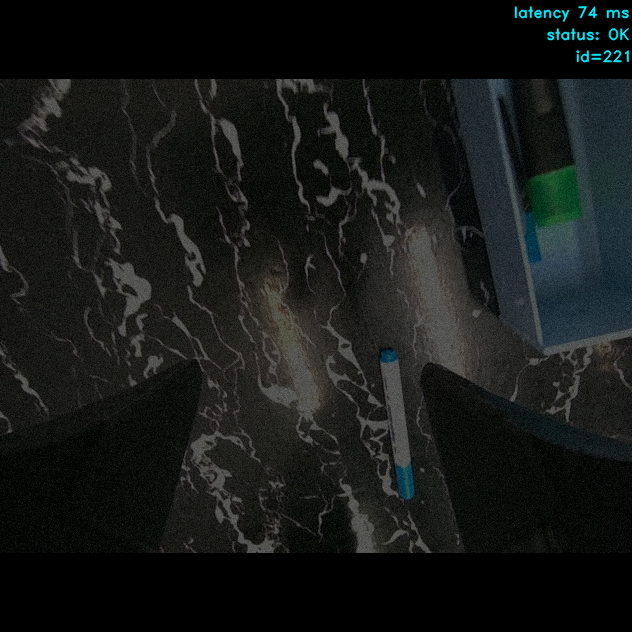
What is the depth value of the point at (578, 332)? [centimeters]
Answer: 20.9 cm
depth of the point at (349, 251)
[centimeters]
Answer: 27.3 cm
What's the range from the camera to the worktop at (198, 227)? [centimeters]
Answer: 27.6 cm
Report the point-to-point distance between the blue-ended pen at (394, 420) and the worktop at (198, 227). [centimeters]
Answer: 20.2 cm
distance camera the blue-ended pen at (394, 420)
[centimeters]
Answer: 29.1 cm
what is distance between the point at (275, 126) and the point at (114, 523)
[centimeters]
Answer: 24.6 cm
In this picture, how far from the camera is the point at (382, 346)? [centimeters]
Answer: 28.7 cm
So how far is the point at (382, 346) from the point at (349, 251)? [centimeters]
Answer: 7.4 cm
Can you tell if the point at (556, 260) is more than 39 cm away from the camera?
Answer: no
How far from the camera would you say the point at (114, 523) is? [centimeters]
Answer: 8.6 cm
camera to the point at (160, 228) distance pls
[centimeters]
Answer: 27.8 cm
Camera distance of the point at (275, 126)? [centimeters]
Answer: 25.7 cm
